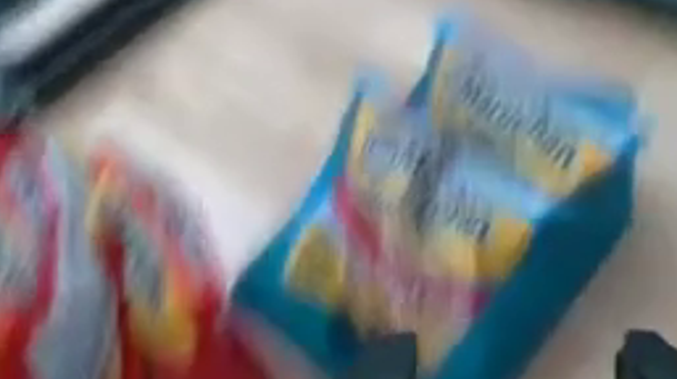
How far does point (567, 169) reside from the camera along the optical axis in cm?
36.3

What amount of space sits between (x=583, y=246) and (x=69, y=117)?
48.4cm

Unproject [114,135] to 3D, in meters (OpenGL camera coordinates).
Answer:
(-0.168, 0.040, -0.685)

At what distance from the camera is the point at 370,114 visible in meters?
0.41

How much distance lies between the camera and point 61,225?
0.39 metres

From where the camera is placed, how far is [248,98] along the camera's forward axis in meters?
0.65

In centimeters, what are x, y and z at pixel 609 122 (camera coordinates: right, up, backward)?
(12.2, 3.0, -37.1)

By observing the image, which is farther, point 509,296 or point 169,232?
point 169,232

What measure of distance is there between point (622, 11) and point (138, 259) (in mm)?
339

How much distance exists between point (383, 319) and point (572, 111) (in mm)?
127

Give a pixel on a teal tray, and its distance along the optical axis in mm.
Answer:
[536, 293], 374 mm

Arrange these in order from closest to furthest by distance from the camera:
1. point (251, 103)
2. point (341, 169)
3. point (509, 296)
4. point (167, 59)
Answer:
point (509, 296), point (341, 169), point (251, 103), point (167, 59)

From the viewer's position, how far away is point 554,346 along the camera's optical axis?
1.297 ft

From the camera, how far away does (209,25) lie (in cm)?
74.8

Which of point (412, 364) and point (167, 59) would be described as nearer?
point (412, 364)

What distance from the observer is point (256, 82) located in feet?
2.17

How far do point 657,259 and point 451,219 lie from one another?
0.377 ft

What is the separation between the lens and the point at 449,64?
43.2 centimetres
